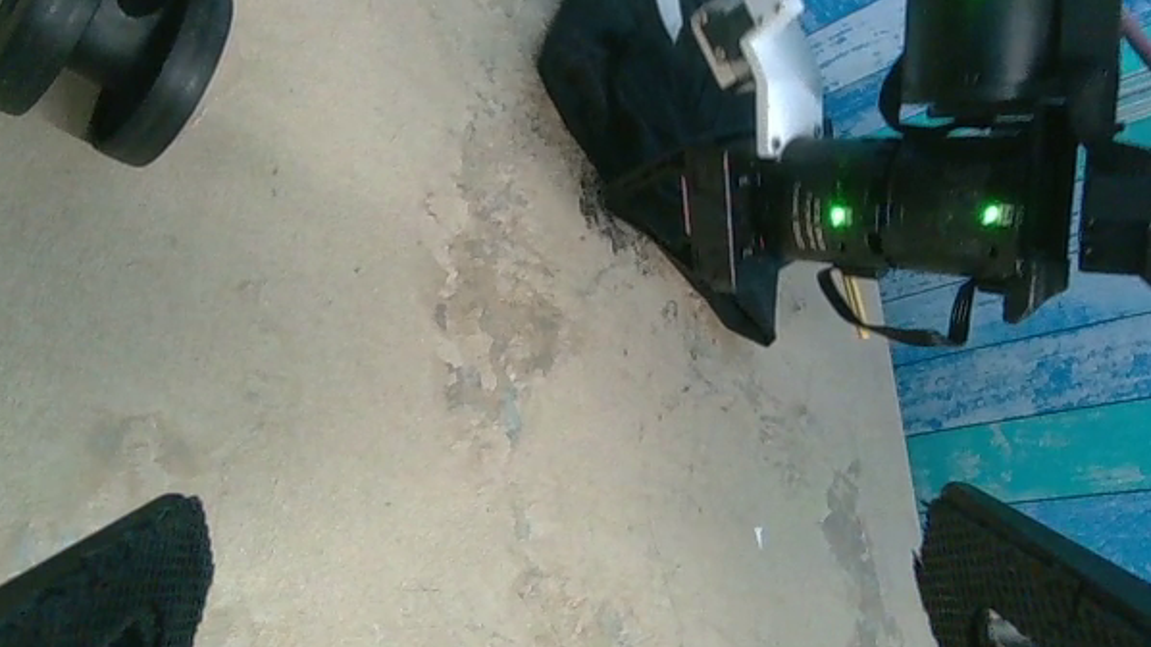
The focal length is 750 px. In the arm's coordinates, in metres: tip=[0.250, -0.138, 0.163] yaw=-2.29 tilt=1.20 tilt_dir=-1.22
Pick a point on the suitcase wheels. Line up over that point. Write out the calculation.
Suitcase wheels: at (112, 39)
Going straight down, the gripper lands at: (68, 593)
Offset right in the picture: about -0.041 m, after correcting for the viewing angle (in raw pixels, the point is right of the landing spot)
Offset up in the picture: about 0.125 m
Picture right, in the arm's axes = (cos(yaw), sin(yaw)) = (cos(-2.29), sin(-2.29)) = (-0.659, -0.752)
Picture up, in the arm's axes = (-sin(yaw), cos(yaw)) = (0.752, -0.659)
Move = offset right * picture right + offset up * picture up = -0.041 * (-0.659, -0.752) + 0.125 * (0.752, -0.659) = (0.121, -0.052) m
Goal = tip + move = (0.250, -0.138) + (0.121, -0.052) = (0.371, -0.190) m
Distance to move = sqrt(0.121^2 + (-0.052)^2) = 0.132 m
Lined up before moving (within 0.02 m)? 0.132 >= 0.02, so no
